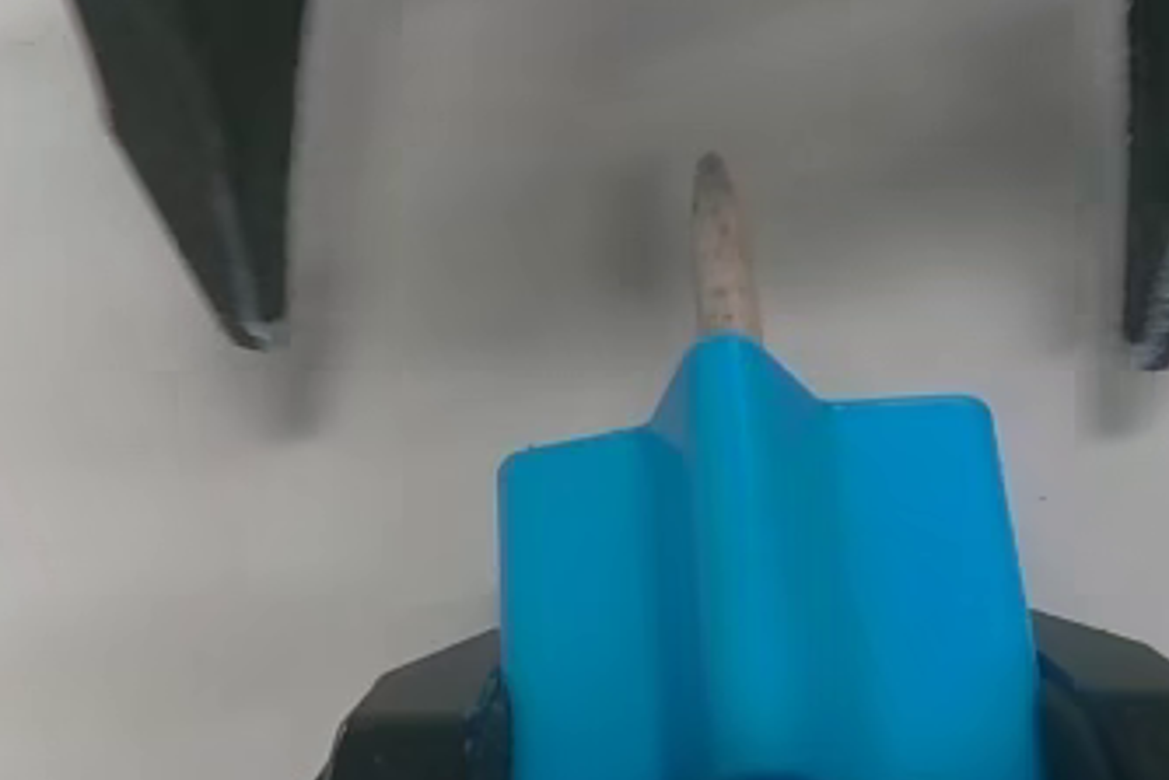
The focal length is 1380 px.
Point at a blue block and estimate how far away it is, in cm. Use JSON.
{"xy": [771, 669], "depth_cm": 7.3}
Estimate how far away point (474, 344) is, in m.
0.123
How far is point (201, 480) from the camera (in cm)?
11.9
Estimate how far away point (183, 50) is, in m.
0.091
